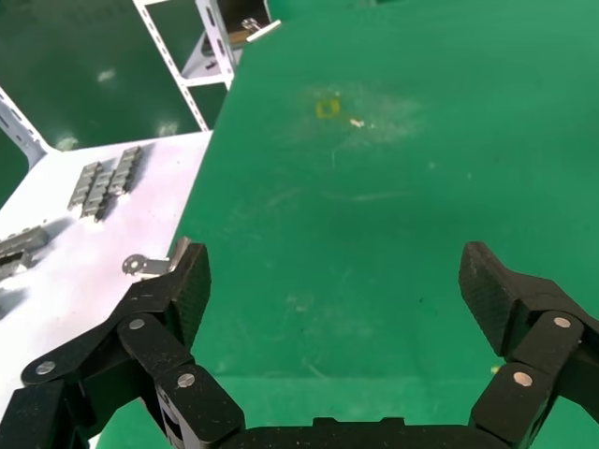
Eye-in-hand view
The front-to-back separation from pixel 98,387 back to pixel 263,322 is 0.272 meters.
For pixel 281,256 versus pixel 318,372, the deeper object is pixel 281,256.
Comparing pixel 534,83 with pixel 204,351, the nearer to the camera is pixel 204,351.
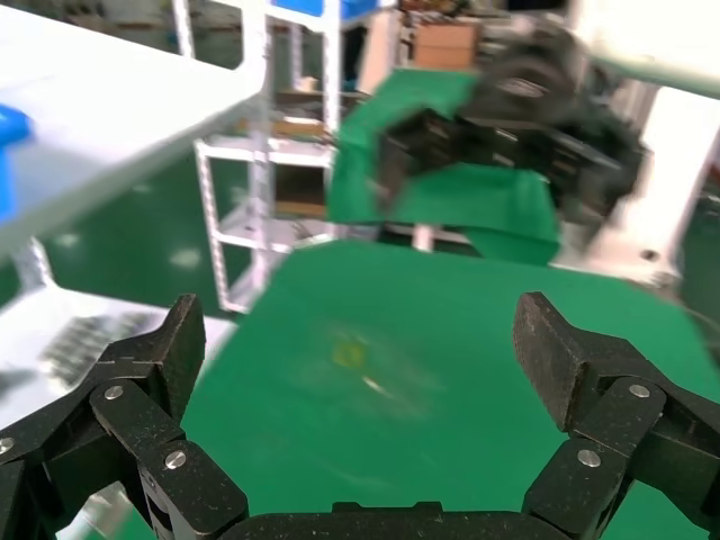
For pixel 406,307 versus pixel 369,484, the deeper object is pixel 406,307.
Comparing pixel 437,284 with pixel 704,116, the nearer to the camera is pixel 437,284.
